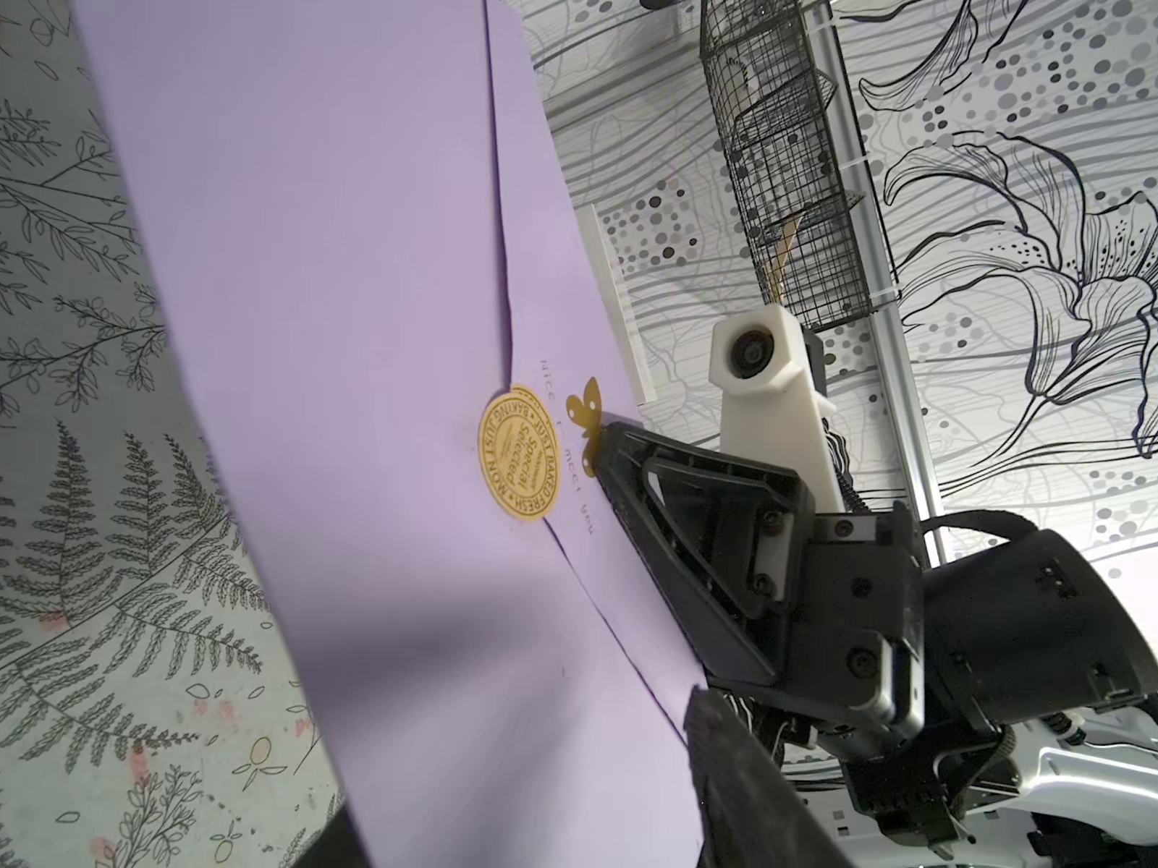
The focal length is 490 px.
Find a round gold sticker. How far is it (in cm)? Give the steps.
Position in the image: (520, 463)
Edge pixels: (504, 393), (536, 520)
Span in the image = √((536 - 504)² + (520 - 393)²) = 131 px
Physical span ≈ 2.7 cm
Distance from the camera = focal length · physical span / span in the image = 490 · 2.7 / 131 = 10.1 cm
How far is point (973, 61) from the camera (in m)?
0.54
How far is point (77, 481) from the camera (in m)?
0.15
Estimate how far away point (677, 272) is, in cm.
70.0
